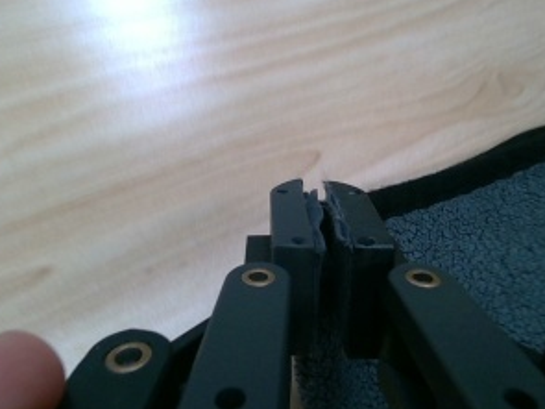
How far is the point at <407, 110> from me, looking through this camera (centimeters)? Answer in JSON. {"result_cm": 17}
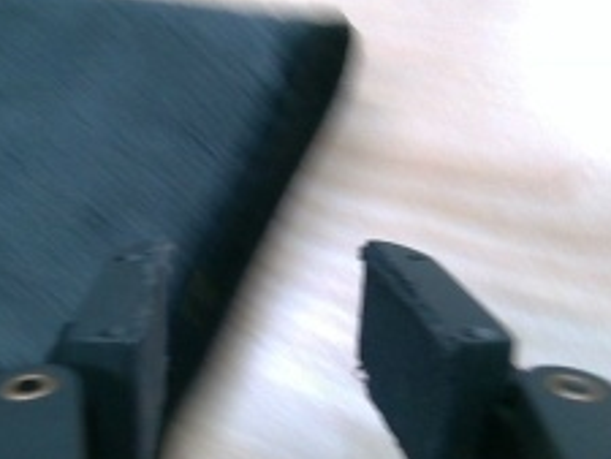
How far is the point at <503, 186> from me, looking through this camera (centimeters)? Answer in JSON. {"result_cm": 18}
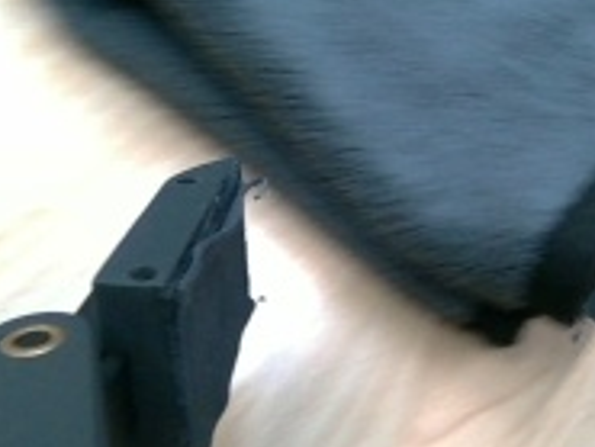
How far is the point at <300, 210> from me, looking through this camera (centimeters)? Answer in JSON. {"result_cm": 15}
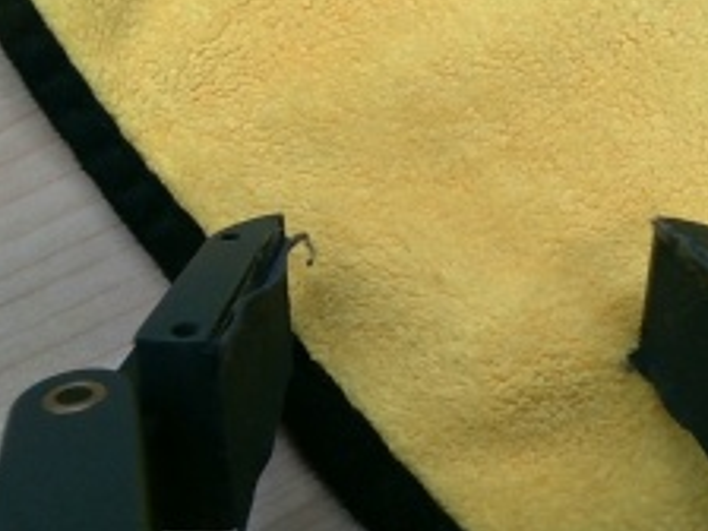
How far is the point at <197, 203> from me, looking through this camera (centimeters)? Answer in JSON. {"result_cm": 11}
